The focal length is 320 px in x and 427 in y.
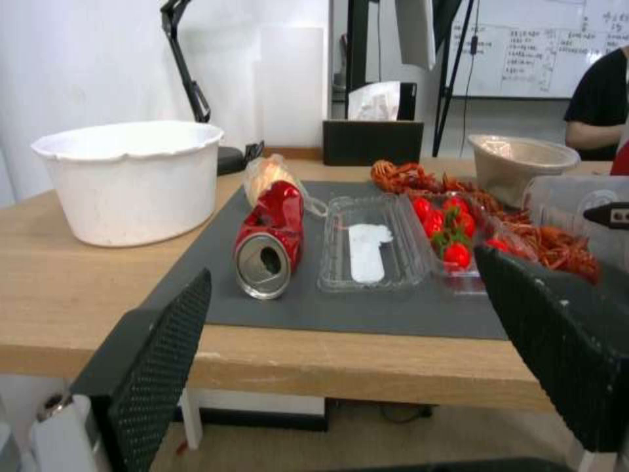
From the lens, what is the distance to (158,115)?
2.922 feet

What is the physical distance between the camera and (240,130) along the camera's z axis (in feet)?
2.899

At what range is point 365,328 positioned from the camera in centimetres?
27.3

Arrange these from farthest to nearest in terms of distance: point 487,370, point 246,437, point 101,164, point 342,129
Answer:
1. point 246,437
2. point 342,129
3. point 101,164
4. point 487,370

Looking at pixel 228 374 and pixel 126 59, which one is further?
pixel 126 59

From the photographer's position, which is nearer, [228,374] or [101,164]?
[228,374]

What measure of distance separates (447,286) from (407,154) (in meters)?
0.497

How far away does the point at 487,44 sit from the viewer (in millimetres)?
2454

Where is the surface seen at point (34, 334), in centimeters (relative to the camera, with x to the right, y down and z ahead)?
(-24.2, 6.2, 27.4)

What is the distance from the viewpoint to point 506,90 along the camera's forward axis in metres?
2.555

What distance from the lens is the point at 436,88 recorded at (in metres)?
2.620

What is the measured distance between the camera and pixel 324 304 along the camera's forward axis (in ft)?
0.988

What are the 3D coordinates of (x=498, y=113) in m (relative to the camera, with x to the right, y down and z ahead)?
(1.592, -0.810, 2.760)

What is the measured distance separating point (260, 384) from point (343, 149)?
0.575 meters

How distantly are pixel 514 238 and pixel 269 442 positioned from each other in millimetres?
1031

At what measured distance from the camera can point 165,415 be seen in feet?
0.271

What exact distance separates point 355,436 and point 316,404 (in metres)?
0.167

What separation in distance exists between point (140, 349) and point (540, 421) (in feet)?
5.011

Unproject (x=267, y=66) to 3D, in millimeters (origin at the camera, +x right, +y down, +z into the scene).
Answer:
(-114, -316, 783)

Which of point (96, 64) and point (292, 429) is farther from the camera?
point (292, 429)

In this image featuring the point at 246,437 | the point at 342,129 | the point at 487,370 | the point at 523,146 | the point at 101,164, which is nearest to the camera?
the point at 487,370

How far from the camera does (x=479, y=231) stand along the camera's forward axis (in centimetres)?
40.7

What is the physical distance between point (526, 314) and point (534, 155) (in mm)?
607
